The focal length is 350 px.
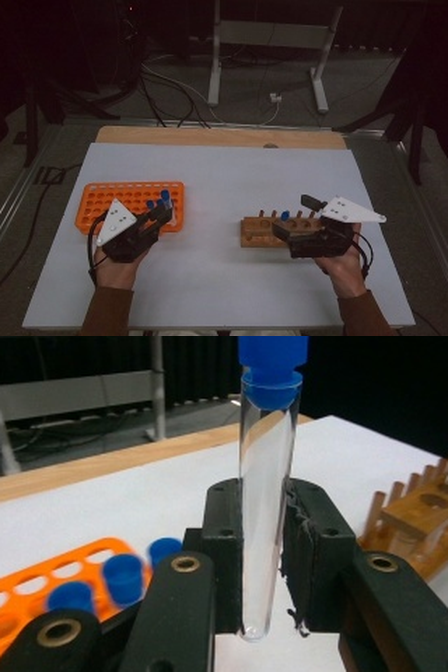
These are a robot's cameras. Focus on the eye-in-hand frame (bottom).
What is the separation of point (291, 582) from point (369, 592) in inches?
1.16

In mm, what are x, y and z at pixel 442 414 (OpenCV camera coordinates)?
(602, -248, 949)

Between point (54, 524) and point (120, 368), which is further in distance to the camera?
point (120, 368)

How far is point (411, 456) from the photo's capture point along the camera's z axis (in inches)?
21.34

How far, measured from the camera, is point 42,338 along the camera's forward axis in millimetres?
1703

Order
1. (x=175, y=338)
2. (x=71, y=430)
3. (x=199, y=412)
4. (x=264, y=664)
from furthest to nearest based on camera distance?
(x=199, y=412) > (x=175, y=338) > (x=71, y=430) > (x=264, y=664)

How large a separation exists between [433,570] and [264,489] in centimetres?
29.0

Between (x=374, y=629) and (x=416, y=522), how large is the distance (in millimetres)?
204

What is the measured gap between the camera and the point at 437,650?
0.164 ft

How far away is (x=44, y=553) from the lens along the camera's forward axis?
31.0cm

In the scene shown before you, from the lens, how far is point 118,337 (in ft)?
6.454

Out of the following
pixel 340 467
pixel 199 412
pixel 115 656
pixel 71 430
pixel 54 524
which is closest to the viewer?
pixel 115 656

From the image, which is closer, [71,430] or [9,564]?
[9,564]

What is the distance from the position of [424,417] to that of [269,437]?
1108mm

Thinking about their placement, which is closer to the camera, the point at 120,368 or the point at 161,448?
the point at 161,448

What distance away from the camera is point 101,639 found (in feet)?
0.203

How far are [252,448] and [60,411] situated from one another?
1.784 metres

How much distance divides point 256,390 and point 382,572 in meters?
0.044

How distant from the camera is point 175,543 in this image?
15.6 cm

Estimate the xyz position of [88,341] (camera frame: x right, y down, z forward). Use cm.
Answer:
(-72.4, -86.8, 186.3)

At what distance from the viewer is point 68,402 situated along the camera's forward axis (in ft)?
5.374

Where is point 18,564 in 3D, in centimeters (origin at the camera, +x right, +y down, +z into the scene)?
(-17.3, 5.1, 29.8)

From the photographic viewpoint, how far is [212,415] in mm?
2379
